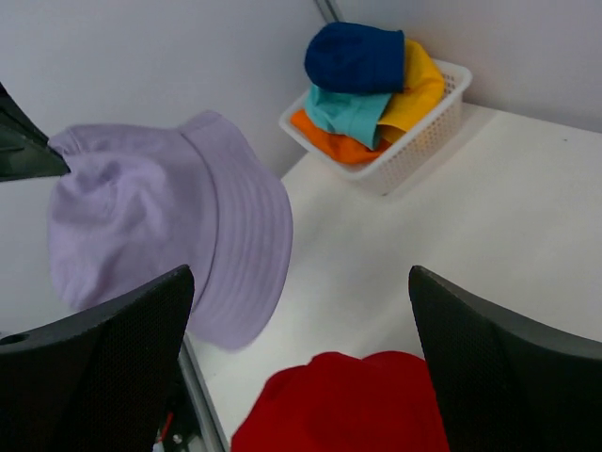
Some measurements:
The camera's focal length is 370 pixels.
Q1. Where in the image do you see a yellow hat, and how far from the camera (in inches)? Answer "N/A" if you can't see it.
A1. [423, 85], 24.4 in

Q2. is there a red hat here
A2. Yes

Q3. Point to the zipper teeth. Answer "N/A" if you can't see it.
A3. N/A

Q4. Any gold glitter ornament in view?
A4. No

Q5. Give the pixel coordinates of an orange hat. Answer "N/A" if you can't see it.
A5. [324, 137]

